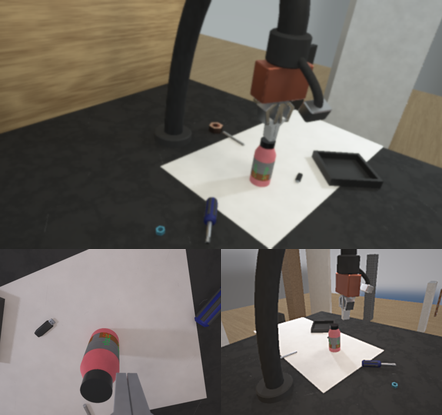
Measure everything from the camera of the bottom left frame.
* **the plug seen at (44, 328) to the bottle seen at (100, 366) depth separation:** 70 millimetres
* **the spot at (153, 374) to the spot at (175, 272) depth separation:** 65 millimetres
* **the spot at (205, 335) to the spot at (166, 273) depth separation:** 32 millimetres
